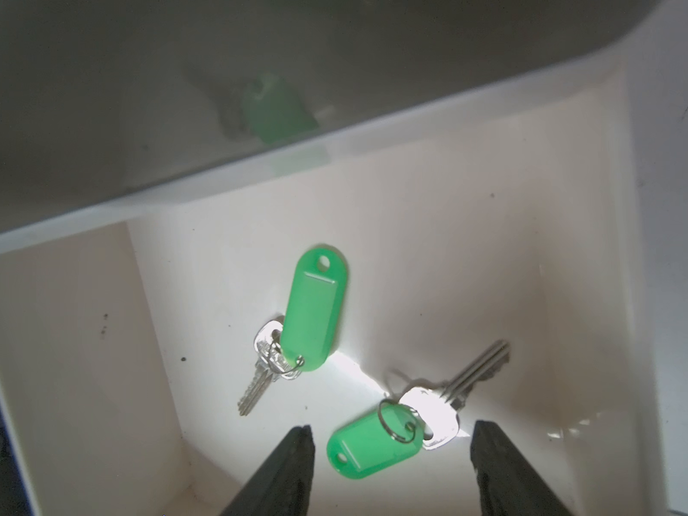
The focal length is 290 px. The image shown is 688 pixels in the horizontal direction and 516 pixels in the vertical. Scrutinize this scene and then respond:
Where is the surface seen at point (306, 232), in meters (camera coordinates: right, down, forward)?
(-0.015, -0.010, 0.122)

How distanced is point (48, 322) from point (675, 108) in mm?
246

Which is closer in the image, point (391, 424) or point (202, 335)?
point (391, 424)

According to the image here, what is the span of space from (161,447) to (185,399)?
0.88 inches

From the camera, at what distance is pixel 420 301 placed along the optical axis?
0.363 feet

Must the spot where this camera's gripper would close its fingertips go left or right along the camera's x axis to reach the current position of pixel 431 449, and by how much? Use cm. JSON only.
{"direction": "right", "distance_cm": 2.6}

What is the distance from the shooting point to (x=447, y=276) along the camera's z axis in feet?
0.349

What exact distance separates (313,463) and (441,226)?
8.6 centimetres

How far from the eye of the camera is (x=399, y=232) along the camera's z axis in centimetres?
11.0

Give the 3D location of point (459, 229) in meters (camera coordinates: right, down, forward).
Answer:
(0.042, -0.010, 0.103)

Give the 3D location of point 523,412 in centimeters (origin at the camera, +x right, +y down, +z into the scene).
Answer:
(6.7, 5.4, 10.4)

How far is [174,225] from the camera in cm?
14.3

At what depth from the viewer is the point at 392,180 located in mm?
109

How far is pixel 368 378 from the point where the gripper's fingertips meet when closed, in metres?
0.028

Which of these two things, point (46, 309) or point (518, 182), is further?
point (46, 309)

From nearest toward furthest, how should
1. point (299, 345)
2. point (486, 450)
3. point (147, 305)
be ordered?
point (486, 450) < point (299, 345) < point (147, 305)

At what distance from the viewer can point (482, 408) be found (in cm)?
10.7

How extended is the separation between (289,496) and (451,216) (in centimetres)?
9.3

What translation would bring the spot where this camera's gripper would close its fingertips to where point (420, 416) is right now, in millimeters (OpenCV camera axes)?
(20, 6, 19)

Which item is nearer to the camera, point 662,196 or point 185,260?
point 662,196

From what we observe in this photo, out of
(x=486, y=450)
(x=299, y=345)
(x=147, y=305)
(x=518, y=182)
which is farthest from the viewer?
(x=147, y=305)

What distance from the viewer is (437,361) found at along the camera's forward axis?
11.1 cm

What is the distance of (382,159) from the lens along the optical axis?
0.360ft

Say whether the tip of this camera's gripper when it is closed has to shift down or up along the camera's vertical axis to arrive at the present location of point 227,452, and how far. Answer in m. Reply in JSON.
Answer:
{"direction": "down", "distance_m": 0.040}

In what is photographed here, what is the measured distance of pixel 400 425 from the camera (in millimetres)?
113

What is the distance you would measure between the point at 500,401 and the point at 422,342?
0.114ft

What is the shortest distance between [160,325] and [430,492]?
147mm
